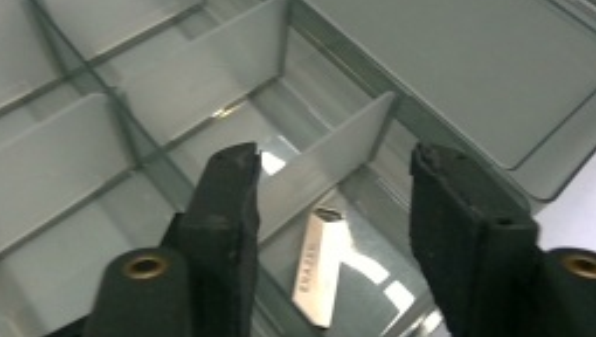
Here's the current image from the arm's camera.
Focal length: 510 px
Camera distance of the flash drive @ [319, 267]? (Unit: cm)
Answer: 15.6 centimetres
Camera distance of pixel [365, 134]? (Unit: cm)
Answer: 15.3 centimetres
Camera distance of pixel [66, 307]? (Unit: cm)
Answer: 14.8 centimetres
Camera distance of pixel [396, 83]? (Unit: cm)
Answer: 14.6 centimetres
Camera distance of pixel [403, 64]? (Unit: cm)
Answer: 20.2 centimetres
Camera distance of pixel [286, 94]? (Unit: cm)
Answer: 19.1 centimetres
